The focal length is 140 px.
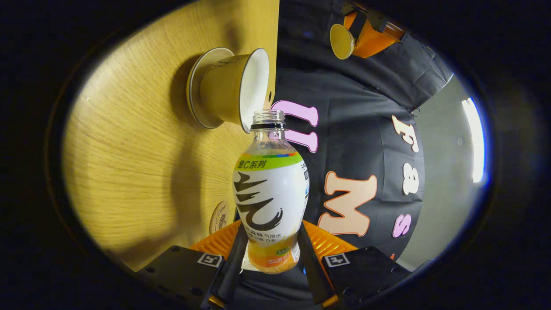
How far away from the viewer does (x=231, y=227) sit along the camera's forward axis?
109 millimetres

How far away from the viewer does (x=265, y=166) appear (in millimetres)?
84

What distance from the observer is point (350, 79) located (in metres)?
0.706

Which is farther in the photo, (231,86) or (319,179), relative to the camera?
(319,179)

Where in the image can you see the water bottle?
[269,195]

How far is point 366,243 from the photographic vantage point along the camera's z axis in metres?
0.516

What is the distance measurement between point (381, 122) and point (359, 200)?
54.5 centimetres

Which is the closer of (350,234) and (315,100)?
(350,234)

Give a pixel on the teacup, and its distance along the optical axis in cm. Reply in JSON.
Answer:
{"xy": [232, 99], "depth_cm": 7.7}

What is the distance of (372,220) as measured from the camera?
0.569m

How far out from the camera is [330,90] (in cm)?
71.3

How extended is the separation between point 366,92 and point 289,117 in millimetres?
584

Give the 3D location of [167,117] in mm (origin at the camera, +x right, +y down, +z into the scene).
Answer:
(-78, -32, 77)

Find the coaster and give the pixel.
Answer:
[219, 217]

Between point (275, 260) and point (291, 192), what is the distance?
9.1cm

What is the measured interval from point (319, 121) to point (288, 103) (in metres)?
0.197

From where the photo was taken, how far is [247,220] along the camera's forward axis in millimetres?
92

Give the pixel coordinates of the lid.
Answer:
(342, 41)

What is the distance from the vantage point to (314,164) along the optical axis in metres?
0.664

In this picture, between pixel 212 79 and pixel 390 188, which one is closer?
pixel 212 79

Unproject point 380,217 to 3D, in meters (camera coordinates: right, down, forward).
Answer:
(0.600, 0.397, 0.566)
